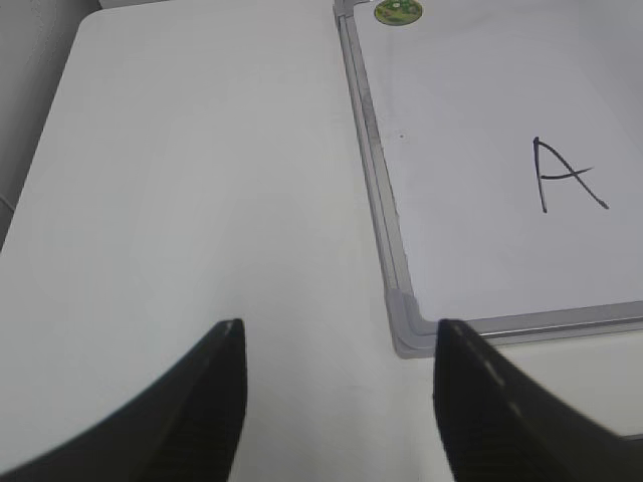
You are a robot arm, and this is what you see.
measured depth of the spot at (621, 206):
40.3cm
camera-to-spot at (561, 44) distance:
52.5cm
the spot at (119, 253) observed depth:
42.4cm
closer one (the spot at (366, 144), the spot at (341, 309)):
the spot at (341, 309)
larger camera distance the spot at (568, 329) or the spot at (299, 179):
the spot at (299, 179)
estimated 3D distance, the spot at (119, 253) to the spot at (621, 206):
41.8cm
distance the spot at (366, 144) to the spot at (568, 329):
23.3cm
